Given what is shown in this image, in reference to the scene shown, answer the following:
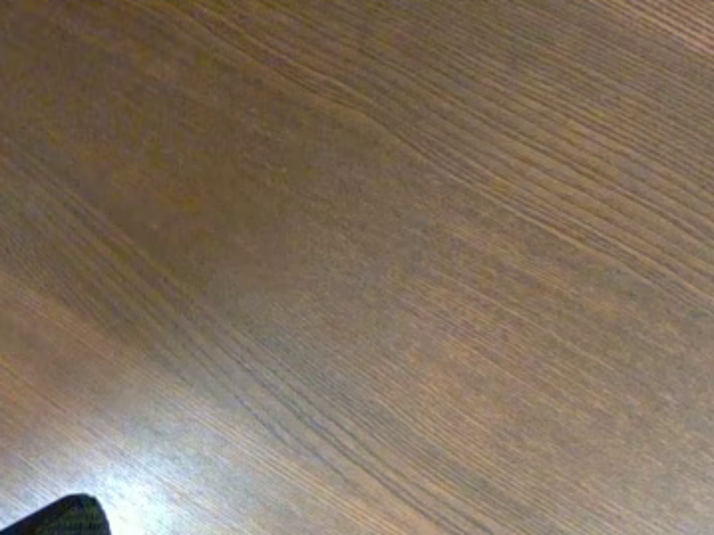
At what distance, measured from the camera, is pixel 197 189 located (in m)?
0.380

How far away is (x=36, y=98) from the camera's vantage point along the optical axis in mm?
415

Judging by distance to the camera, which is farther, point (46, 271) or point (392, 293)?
point (46, 271)

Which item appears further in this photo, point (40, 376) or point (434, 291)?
point (40, 376)

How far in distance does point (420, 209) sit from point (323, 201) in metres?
0.054

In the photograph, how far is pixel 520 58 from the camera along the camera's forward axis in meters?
0.324

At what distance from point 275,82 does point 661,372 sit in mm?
254

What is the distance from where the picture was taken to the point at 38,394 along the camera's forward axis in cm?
41.4

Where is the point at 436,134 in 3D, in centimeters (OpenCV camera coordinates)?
(4.2, -6.9, 33.7)

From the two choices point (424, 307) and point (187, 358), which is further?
point (187, 358)

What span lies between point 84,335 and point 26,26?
0.188m

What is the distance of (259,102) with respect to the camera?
369mm

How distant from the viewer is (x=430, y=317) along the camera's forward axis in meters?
0.337

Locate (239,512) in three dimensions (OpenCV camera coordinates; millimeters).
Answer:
(-66, 140, 371)

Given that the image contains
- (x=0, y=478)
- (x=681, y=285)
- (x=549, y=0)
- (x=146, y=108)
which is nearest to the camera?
(x=681, y=285)

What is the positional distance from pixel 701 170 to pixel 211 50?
269mm

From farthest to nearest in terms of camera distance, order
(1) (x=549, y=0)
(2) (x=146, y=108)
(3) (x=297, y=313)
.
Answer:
(2) (x=146, y=108) → (3) (x=297, y=313) → (1) (x=549, y=0)

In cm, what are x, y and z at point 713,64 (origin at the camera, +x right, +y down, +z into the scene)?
(17.0, -9.7, 29.4)

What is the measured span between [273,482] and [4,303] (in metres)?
0.204

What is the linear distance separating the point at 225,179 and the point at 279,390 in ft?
0.399

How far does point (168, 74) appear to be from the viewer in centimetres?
38.7

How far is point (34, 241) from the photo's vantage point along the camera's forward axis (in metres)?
0.415

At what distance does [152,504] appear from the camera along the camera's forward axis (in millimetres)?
389
